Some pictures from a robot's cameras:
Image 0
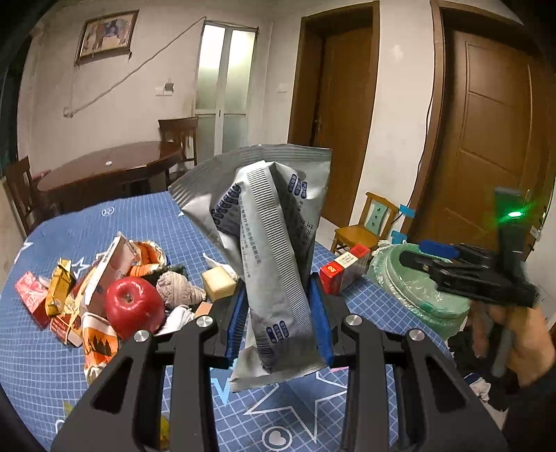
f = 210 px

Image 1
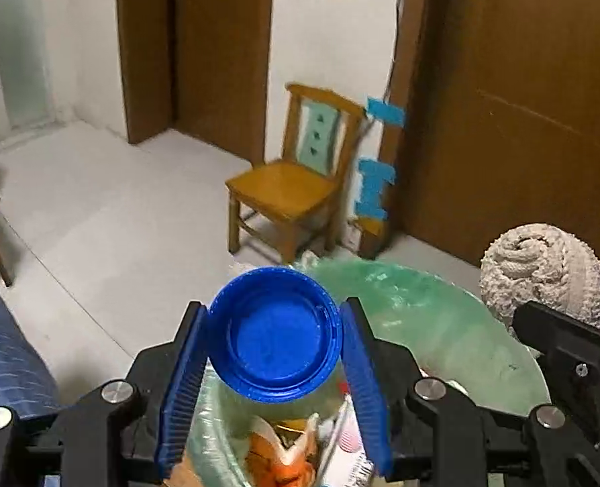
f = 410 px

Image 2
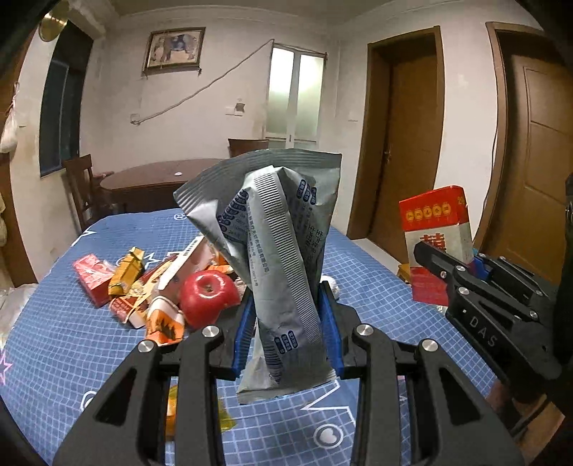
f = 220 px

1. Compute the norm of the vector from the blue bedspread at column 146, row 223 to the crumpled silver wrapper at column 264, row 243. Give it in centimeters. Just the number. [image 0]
43.2
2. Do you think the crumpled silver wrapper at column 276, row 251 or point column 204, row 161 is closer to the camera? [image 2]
crumpled silver wrapper at column 276, row 251
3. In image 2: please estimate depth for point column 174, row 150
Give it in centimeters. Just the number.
184.3
